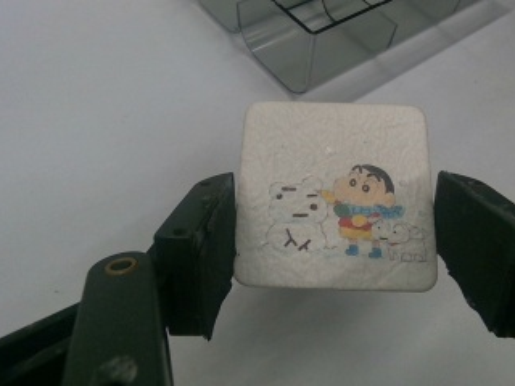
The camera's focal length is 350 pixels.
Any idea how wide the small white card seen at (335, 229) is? About 51 mm.
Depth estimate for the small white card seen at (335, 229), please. Its depth is about 89 mm.
